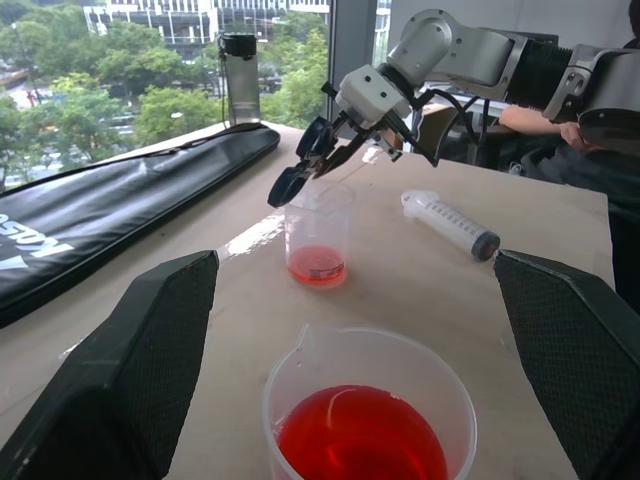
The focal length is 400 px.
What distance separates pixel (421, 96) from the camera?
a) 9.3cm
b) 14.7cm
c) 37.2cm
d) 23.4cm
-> c) 37.2cm
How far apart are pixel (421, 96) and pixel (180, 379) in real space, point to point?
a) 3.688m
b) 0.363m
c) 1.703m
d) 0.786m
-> b) 0.363m
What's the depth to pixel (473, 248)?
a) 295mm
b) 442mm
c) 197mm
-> b) 442mm
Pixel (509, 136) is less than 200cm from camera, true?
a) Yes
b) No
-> a) Yes
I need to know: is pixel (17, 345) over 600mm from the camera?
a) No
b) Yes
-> a) No
